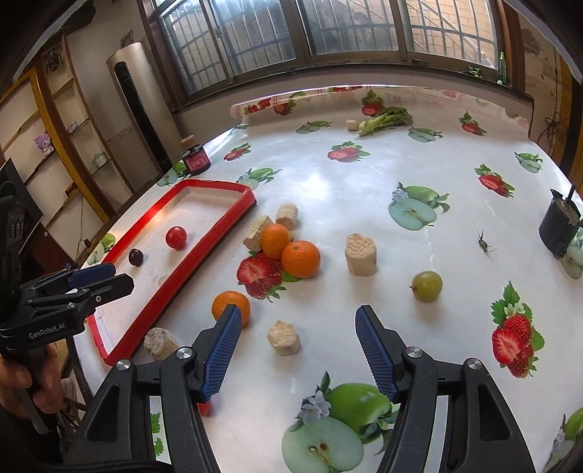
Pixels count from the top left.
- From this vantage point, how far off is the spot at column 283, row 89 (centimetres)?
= 118.6
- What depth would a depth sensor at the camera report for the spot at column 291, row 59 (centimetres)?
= 111.1
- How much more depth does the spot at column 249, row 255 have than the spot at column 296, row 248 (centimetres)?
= 5.0
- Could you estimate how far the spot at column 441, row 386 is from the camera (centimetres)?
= 6.0
